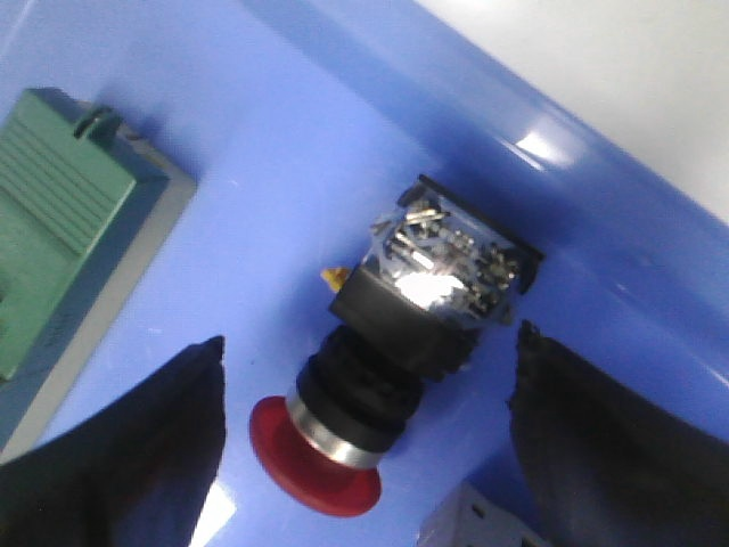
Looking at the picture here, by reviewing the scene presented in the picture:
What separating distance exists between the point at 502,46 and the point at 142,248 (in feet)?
0.392

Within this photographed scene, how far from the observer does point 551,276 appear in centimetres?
14.8

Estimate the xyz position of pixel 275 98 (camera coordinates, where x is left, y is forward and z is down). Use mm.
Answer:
(27, 166, -44)

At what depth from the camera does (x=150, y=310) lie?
181 mm

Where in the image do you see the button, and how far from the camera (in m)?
(392, 369), 0.134 m

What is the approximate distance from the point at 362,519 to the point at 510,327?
72mm

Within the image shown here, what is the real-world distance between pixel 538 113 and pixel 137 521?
10.4 cm

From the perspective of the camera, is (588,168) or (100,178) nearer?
(588,168)

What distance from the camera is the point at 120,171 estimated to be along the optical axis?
14.7 cm

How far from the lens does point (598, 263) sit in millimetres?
137

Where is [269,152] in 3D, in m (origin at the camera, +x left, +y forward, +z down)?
(0.029, 0.167, -0.029)

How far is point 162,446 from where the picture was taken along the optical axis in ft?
0.270

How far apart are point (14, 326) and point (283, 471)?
8.7cm

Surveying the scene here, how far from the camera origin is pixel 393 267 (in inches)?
5.08

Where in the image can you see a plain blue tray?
(285, 171)

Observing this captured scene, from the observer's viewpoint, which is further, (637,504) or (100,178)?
(100,178)

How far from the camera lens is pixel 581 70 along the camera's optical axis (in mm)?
147

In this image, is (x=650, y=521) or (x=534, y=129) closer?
(x=650, y=521)

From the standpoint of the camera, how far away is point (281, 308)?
170 millimetres
